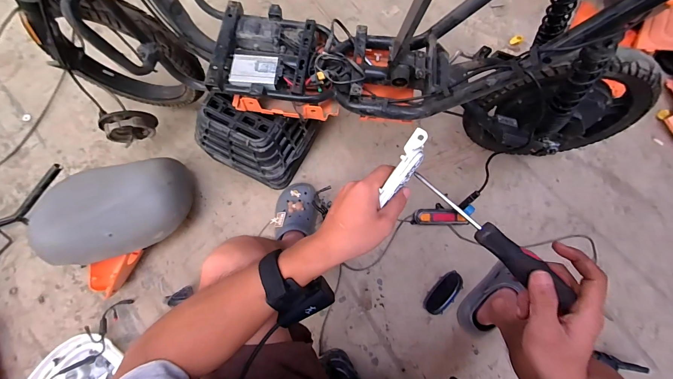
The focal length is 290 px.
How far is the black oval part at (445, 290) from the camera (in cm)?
81.2
